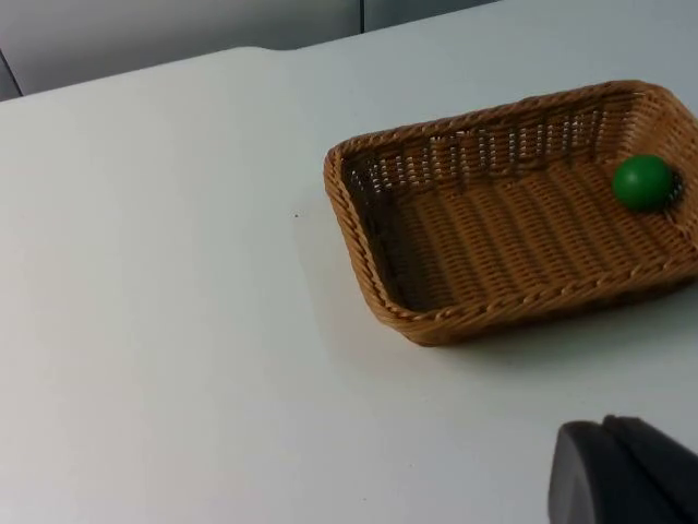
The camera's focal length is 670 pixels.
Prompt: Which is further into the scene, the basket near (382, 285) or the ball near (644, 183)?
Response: the ball

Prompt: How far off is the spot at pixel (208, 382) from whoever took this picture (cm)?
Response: 47.2 centimeters

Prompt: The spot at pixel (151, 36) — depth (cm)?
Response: 73.2 centimeters

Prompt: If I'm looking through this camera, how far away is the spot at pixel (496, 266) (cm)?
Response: 52.1 centimeters

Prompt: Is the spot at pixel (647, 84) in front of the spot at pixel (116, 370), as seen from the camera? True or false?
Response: false

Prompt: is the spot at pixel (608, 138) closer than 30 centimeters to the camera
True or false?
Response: false

